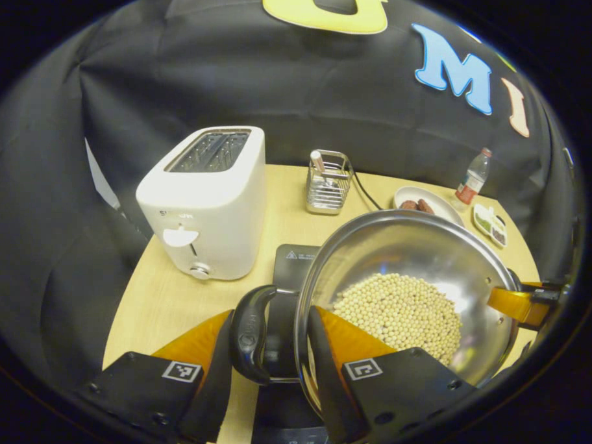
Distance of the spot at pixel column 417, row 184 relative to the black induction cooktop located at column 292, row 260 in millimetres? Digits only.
505

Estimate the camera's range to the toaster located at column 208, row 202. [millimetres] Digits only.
170

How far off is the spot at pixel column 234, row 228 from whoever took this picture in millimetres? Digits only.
202

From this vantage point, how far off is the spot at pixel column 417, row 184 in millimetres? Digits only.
547

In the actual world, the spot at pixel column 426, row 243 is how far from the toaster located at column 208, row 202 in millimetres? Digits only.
267

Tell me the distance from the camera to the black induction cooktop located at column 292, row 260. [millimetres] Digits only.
266

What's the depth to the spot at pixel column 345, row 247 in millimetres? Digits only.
208

